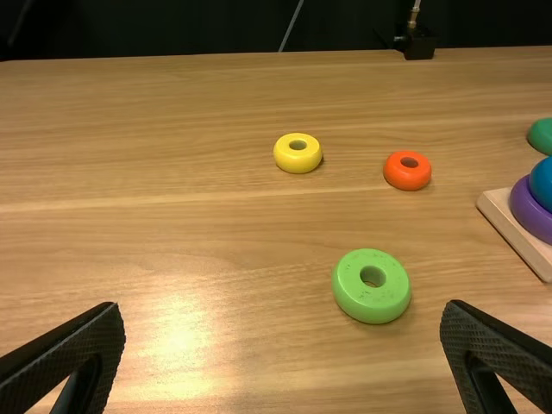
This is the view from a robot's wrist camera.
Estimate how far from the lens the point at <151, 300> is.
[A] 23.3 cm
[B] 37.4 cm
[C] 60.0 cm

[A] 23.3 cm

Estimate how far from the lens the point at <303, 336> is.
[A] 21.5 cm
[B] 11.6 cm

[A] 21.5 cm

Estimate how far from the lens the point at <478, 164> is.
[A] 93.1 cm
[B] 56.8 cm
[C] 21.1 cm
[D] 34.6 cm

[D] 34.6 cm

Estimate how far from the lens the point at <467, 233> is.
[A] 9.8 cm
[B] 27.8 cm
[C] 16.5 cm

[B] 27.8 cm

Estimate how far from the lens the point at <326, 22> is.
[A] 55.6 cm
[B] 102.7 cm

[A] 55.6 cm

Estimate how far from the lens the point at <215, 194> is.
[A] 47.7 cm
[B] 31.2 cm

[B] 31.2 cm

